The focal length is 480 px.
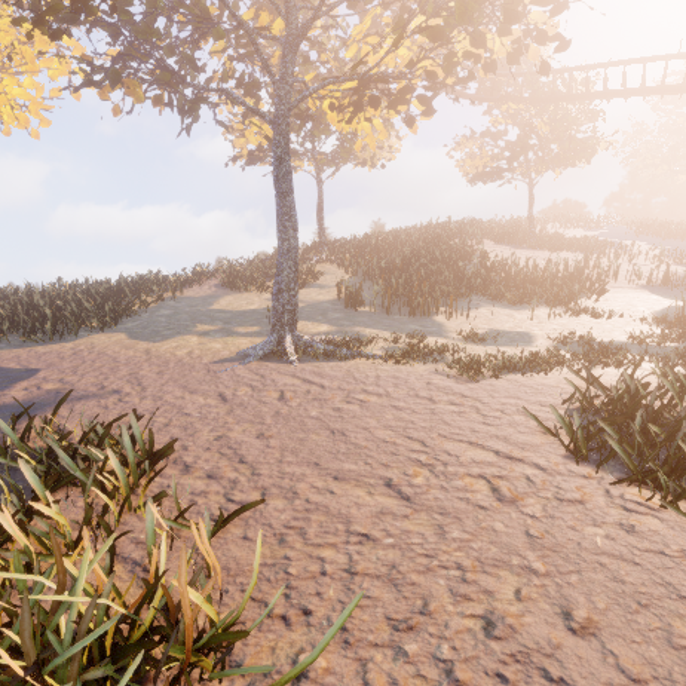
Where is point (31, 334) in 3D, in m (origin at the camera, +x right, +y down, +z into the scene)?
(-9.51, -0.21, 14.20)

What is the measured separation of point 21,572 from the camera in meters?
3.14

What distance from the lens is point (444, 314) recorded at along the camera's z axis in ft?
61.0

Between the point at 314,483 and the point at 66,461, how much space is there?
2915 millimetres

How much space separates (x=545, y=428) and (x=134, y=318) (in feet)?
51.7

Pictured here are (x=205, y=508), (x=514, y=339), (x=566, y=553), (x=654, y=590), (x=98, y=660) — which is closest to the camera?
(x=98, y=660)

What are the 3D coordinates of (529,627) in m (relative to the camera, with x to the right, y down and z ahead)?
(1.45, 2.23, 3.61)

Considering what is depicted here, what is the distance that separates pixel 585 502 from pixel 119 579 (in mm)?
5087

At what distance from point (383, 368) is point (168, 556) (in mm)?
8010

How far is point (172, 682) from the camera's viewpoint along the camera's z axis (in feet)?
9.38

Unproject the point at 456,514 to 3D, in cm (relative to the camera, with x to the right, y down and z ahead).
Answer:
(126, 193, 523)

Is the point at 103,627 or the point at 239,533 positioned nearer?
the point at 103,627

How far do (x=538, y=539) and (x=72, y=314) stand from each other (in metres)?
17.7

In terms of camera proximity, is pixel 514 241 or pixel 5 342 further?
pixel 514 241

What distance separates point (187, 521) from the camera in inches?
188

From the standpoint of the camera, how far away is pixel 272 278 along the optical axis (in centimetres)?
2537

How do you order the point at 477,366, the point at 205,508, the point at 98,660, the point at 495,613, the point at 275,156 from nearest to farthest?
the point at 98,660, the point at 495,613, the point at 205,508, the point at 477,366, the point at 275,156

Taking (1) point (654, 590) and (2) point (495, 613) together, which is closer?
(2) point (495, 613)

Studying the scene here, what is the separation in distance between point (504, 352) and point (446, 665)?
32.7 ft

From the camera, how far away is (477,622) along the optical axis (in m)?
3.62

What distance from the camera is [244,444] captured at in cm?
720

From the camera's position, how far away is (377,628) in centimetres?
352

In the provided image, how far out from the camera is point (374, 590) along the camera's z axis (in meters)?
3.95
